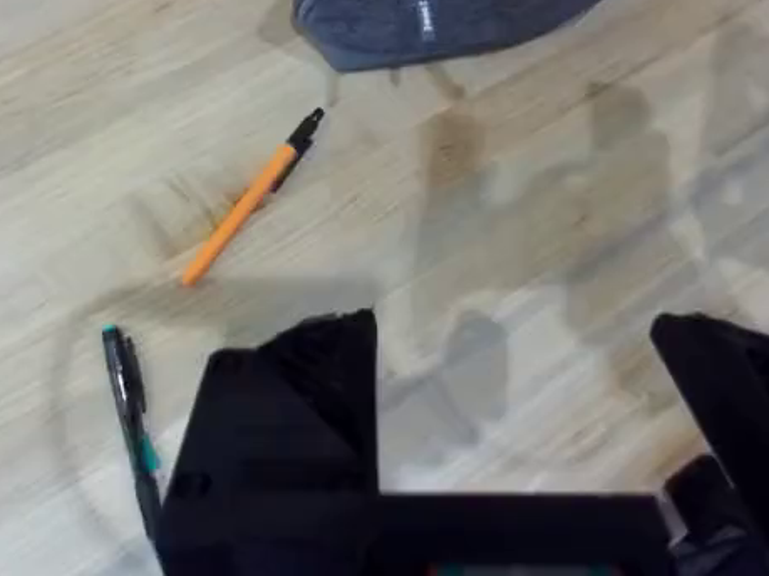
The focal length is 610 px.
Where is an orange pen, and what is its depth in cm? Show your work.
Location: (250, 200)
Opposite edges: (183, 281), (323, 115)
Size in pixels = √((323 − 183)² + (281 − 115)²) = 217 px
Actual size ≈ 14.4 cm
Depth = focal length × actual size ÷ size in pixels = 610 × 14.4 ÷ 217 = 40.5 cm
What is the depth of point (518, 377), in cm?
43.2
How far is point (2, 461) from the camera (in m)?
0.357
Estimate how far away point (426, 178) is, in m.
0.430
